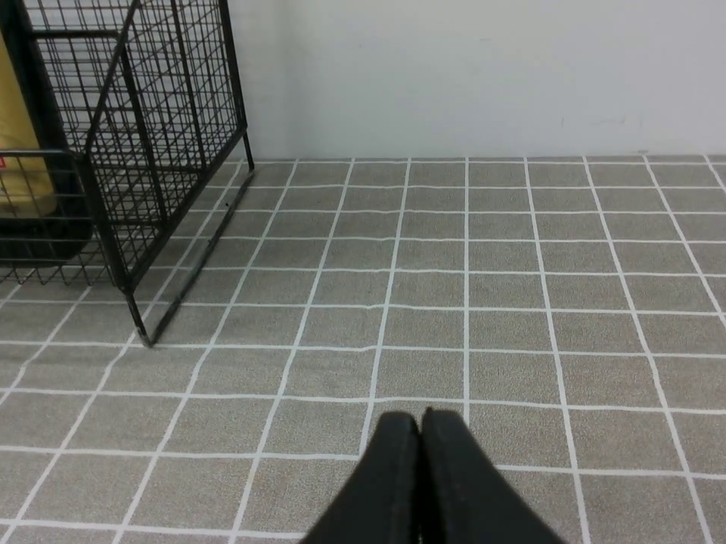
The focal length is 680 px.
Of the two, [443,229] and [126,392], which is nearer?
[126,392]

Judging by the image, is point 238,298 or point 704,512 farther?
point 238,298

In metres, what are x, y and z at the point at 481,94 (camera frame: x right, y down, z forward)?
(0.096, -0.145, 0.556)

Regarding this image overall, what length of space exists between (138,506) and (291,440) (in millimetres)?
75

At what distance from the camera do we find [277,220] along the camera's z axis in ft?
1.71

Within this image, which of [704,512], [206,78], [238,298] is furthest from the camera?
[206,78]

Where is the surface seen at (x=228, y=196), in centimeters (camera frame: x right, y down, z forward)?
(-10.7, -6.1, 55.8)

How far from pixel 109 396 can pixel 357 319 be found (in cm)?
14.3

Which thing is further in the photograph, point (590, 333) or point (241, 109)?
point (241, 109)

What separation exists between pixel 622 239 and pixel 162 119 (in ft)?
1.18

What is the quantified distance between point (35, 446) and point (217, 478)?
0.10 metres

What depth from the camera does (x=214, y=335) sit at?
41.4 centimetres

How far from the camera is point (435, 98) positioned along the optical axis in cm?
56.4

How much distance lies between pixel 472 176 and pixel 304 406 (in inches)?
10.75

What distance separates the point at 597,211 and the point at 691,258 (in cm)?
7.9

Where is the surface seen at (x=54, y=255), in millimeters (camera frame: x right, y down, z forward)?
(-176, -10, 405)

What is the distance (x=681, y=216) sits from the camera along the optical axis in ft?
1.57

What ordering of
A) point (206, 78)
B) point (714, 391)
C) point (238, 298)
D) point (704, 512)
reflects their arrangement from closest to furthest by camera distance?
point (704, 512) < point (714, 391) < point (238, 298) < point (206, 78)

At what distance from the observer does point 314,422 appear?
349mm

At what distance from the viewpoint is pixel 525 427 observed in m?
0.33

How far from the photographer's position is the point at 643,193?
509mm

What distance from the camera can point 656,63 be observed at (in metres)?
0.52

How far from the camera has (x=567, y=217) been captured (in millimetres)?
489
